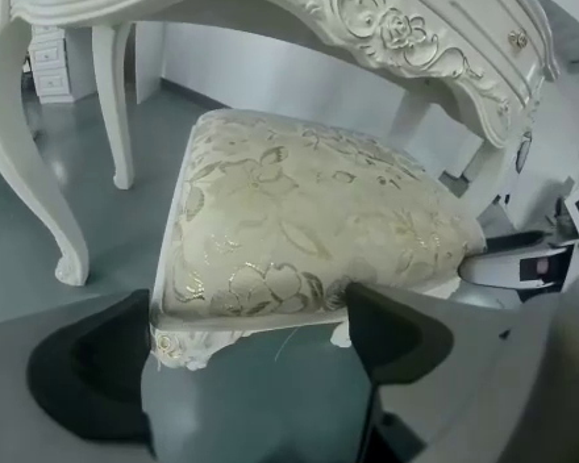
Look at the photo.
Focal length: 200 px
range to pixel <183, 103> - 117.8 cm
pixel <380, 268> distance to camera - 12.5 cm
true distance pixel <361, 26> to pixel <373, 50> - 2.8 cm
distance camera to pixel <373, 50> - 14.9 cm
pixel <105, 183> observed depth - 52.9 cm
